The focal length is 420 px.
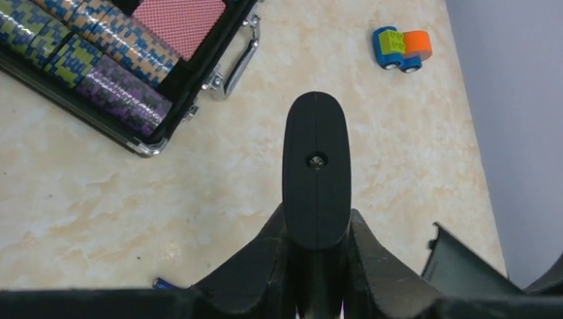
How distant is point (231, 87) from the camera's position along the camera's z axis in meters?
0.462

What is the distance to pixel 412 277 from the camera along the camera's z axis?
8.8cm

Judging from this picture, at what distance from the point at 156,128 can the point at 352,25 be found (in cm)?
36.5

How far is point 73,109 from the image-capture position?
35.1 centimetres

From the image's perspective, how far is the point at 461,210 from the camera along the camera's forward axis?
674 millimetres

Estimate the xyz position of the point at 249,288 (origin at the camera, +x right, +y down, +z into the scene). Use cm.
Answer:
(-0.6, 2.5, 8.1)

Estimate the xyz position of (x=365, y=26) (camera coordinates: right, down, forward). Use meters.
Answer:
(0.130, -0.203, 0.634)

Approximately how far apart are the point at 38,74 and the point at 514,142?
75.8 cm

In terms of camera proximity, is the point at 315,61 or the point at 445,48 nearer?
the point at 315,61

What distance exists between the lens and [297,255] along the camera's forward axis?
0.091 m

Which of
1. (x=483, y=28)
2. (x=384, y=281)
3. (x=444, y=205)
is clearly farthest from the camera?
(x=483, y=28)

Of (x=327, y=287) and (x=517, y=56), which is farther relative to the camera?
(x=517, y=56)

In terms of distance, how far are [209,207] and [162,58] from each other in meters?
0.148

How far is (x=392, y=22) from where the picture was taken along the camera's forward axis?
0.677 metres

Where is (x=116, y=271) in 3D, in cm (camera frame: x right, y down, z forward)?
(-13.8, 9.4, 36.5)

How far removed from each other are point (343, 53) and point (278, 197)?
24.2 centimetres

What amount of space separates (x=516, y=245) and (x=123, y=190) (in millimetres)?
711

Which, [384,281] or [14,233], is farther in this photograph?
[14,233]

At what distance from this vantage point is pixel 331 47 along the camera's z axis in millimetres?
579

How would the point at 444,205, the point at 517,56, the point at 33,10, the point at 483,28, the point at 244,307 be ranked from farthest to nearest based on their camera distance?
the point at 483,28, the point at 517,56, the point at 444,205, the point at 33,10, the point at 244,307

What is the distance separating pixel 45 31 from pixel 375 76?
0.432 m

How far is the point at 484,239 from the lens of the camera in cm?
69.8

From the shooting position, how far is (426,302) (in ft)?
0.240
